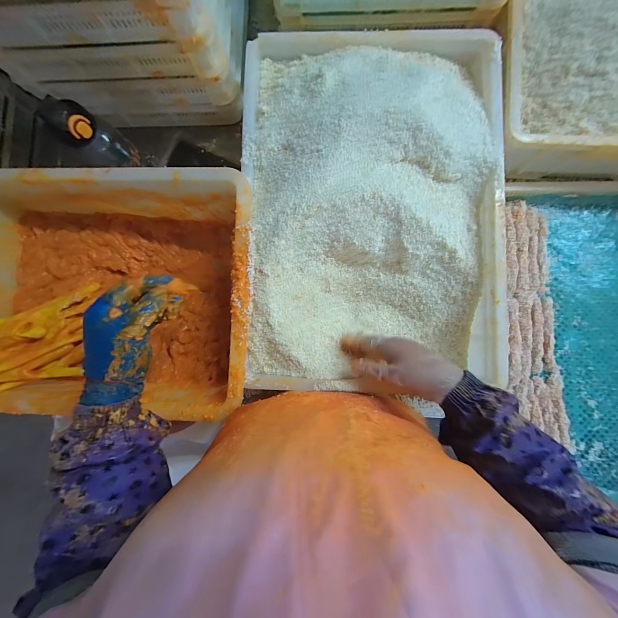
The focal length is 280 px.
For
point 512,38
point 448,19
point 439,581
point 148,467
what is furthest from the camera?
point 448,19

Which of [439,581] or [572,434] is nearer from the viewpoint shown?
[439,581]

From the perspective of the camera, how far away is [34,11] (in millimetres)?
419

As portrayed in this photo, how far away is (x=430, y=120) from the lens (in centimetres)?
41.4

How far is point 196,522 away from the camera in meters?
0.212

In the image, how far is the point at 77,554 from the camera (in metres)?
0.272

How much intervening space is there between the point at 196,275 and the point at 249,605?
0.526m

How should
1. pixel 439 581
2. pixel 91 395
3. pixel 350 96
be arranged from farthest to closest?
pixel 350 96
pixel 91 395
pixel 439 581

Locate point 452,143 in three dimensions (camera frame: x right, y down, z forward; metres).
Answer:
(0.226, -0.260, 0.432)

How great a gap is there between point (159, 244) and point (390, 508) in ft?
1.995

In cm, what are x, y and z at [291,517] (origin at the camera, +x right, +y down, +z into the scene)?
(-1.2, 15.0, 19.8)

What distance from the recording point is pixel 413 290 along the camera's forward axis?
0.496 m

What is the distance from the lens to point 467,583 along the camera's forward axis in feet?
0.551

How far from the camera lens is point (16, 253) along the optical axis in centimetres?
58.7

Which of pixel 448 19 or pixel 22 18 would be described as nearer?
pixel 22 18

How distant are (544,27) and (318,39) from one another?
0.392m

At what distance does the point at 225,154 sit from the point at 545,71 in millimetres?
611

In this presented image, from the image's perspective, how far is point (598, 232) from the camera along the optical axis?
0.564m

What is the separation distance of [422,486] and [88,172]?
637 mm

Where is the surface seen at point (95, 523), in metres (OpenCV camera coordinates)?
(-0.219, 0.221, 0.283)

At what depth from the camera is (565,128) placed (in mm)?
475

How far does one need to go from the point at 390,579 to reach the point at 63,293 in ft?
2.277

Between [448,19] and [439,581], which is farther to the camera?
[448,19]
